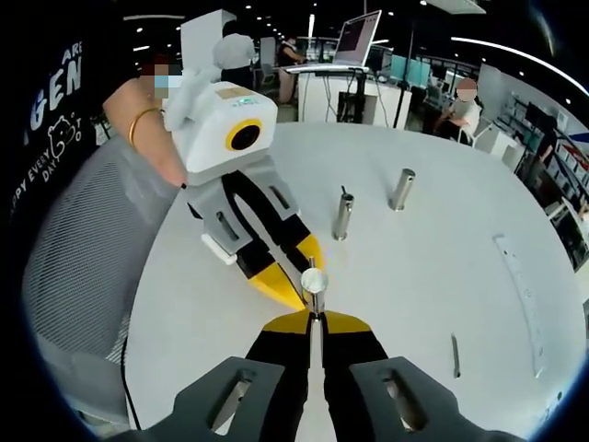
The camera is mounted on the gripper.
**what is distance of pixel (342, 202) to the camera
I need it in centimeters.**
About 19.4cm.

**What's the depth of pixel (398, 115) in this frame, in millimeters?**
About 1496mm.

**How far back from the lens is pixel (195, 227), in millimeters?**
About 245mm.

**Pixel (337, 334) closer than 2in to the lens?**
No.

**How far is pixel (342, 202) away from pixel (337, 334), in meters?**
About 0.138m.

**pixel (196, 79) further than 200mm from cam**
No.

